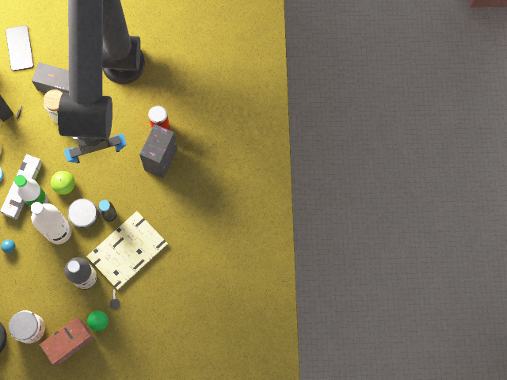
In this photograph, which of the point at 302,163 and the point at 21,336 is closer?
the point at 21,336

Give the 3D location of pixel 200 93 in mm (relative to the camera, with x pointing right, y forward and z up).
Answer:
(-162, 2578, 294)

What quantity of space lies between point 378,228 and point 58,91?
1484 mm

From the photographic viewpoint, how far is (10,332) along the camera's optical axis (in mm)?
2289

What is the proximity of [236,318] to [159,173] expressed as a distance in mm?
472

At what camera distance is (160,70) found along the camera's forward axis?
259.1 centimetres

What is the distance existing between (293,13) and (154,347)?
175.5 centimetres

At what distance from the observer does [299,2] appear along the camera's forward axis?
11.840 feet

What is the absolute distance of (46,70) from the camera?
8.176 feet

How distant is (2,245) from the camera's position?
2405 millimetres

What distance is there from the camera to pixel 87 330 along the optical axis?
2.341 metres

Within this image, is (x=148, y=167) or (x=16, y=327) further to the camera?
(x=148, y=167)

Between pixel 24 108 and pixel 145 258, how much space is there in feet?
1.925

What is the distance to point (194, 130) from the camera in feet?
8.360

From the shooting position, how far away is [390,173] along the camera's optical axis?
3.438 metres

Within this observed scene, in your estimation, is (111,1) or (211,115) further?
(211,115)

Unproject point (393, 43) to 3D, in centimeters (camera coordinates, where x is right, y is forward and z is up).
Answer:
(58.8, 357.9, 61.8)

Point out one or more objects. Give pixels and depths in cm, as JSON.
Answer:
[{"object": "bottle", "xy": [81, 273], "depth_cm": 226.2}, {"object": "ball", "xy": [8, 246], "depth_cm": 240.2}]
